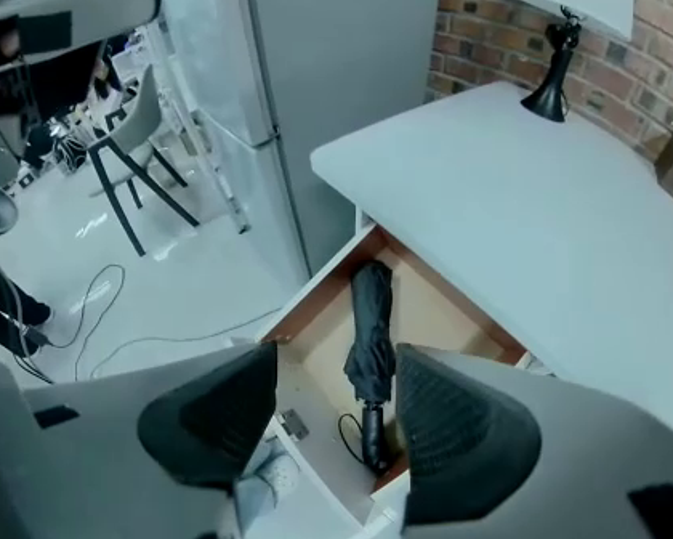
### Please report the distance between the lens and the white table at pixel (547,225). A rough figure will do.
Around 190 millimetres.

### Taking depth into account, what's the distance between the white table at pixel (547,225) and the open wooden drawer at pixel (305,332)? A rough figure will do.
Around 376 millimetres.

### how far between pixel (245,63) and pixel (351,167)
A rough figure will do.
Around 226 millimetres.

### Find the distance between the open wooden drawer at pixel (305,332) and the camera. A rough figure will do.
Around 419 millimetres.

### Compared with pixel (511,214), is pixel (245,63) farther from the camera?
Yes.

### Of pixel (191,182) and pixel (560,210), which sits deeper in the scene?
Pixel (191,182).

